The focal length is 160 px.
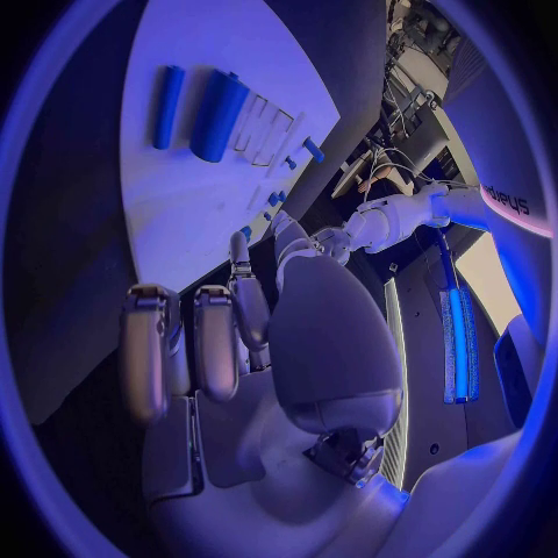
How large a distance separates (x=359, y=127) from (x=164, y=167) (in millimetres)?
603

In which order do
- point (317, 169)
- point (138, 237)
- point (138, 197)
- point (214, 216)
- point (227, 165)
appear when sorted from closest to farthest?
point (138, 197)
point (138, 237)
point (227, 165)
point (214, 216)
point (317, 169)

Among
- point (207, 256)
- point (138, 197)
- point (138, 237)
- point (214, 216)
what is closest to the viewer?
point (138, 197)

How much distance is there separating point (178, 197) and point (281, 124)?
14.0 cm

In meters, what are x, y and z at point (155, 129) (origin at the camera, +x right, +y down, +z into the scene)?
(-0.089, -0.089, 0.076)

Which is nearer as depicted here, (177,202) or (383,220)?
(177,202)

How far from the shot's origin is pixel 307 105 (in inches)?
6.99

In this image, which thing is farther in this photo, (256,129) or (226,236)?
(226,236)

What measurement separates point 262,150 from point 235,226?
0.161m

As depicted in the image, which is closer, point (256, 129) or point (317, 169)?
point (256, 129)

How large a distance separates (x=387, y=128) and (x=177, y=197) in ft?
3.061

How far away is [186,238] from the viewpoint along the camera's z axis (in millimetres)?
210

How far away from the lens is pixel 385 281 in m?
2.631

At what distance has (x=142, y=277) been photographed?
176mm

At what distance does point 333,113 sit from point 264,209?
234 millimetres

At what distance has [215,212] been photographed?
225mm

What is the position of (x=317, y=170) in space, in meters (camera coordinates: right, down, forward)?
(0.140, -0.277, 0.445)

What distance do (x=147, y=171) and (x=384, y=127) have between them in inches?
38.18

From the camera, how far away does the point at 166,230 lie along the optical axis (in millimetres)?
164

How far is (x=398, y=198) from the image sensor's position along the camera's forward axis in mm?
337

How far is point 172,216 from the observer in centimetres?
15.8

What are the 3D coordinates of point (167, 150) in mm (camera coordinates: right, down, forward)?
(-92, -88, 100)

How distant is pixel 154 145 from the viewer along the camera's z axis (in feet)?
0.275
